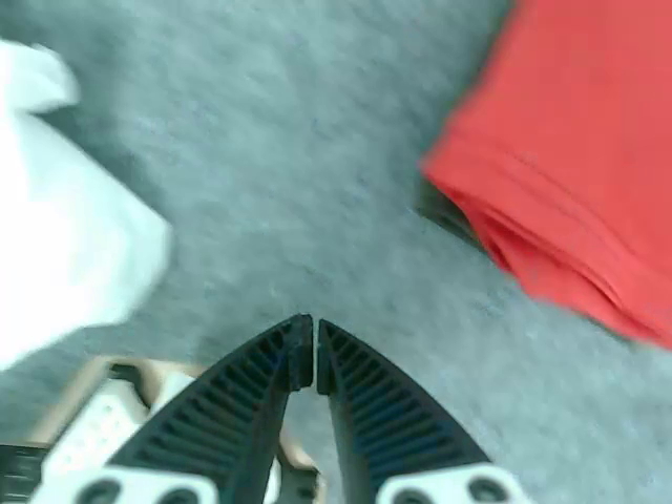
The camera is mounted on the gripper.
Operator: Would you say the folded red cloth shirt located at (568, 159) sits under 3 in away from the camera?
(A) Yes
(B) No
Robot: B
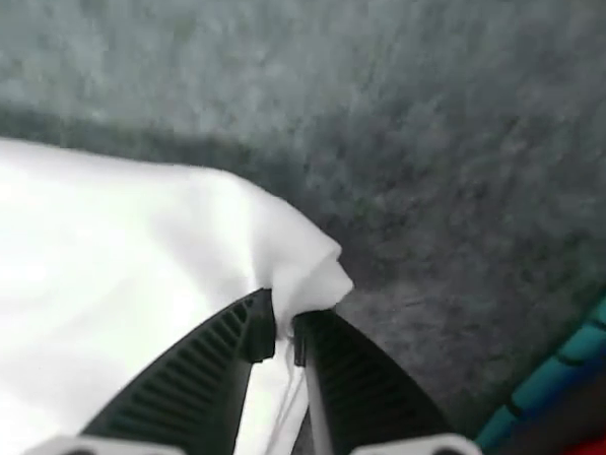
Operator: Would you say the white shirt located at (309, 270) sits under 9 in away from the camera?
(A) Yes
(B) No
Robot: A
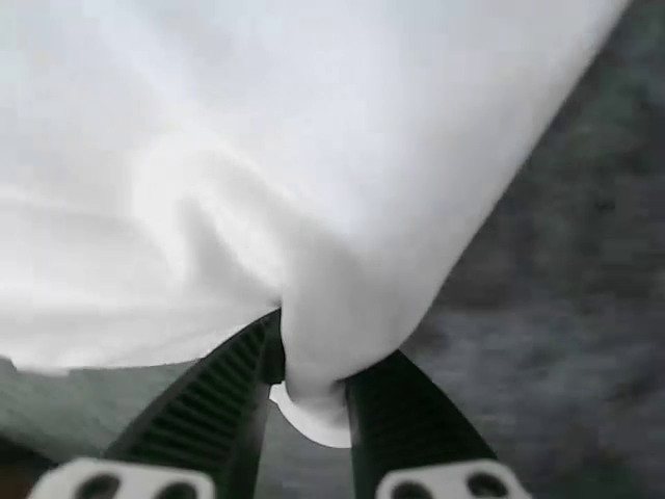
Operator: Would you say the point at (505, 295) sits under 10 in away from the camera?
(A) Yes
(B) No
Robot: A
